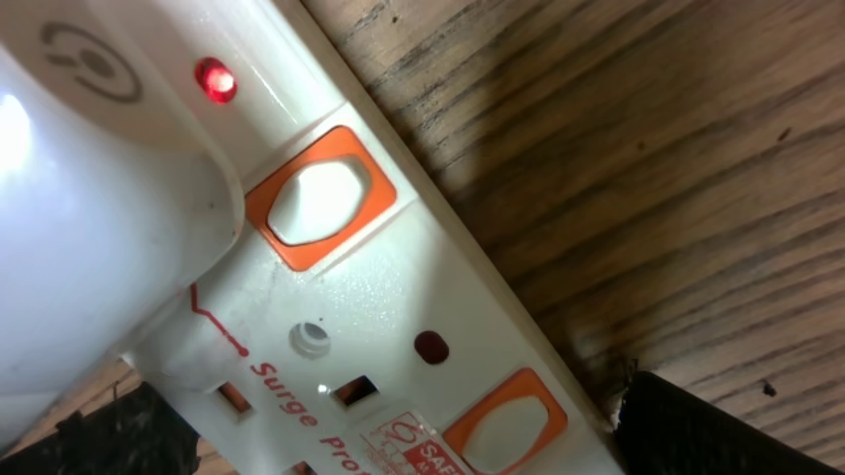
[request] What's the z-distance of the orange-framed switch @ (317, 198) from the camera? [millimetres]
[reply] Roughly 69 millimetres from the viewpoint.
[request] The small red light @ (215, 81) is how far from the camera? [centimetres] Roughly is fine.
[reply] Maybe 6 centimetres.
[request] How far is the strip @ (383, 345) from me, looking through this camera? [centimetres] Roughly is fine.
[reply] Around 8 centimetres.
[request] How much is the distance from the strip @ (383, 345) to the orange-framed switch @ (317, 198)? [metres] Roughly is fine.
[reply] Straight line: 0.03 metres.
